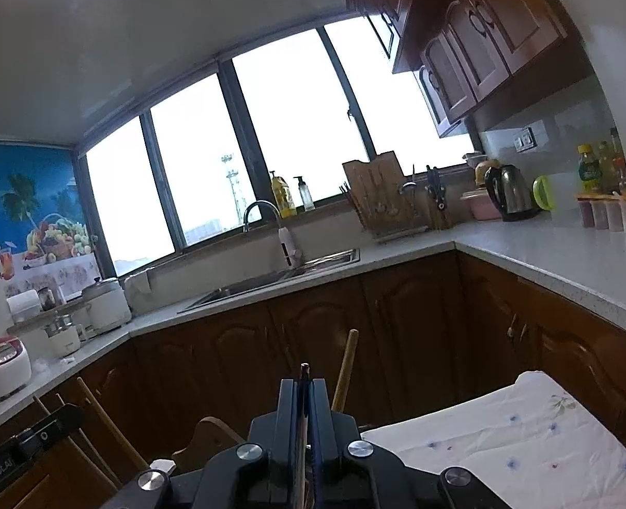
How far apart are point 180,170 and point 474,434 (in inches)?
72.86

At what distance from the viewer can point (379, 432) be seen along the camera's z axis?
1.074 ft

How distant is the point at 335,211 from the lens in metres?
1.48

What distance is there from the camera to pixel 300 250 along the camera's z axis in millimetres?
1464

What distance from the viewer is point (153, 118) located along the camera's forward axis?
1.69 metres

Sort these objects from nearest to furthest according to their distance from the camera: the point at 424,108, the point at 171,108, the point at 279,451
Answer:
the point at 279,451 < the point at 424,108 < the point at 171,108

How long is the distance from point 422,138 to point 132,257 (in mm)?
1823

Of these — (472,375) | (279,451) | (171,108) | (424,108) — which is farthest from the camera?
(171,108)

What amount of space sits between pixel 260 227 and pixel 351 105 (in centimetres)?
79.8

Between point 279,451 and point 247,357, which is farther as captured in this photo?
point 247,357

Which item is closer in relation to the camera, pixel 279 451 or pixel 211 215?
pixel 279 451

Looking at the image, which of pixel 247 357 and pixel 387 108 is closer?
pixel 247 357

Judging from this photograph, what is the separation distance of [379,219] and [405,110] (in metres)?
0.67

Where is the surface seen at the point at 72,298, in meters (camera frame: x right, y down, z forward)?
(-1.367, 0.191, 1.420)

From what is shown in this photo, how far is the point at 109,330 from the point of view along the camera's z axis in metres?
1.34

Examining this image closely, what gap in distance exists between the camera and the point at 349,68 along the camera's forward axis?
1.52 m

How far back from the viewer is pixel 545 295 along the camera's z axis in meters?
0.43

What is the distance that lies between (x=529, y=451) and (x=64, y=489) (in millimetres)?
1205

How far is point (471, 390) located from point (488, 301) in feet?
1.49

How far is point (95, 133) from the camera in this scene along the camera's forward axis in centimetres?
169.1

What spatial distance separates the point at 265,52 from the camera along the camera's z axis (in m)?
1.56

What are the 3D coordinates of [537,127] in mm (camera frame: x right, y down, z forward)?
(859, -530, 934)

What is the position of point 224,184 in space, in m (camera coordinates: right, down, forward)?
(-0.480, -0.396, 1.680)
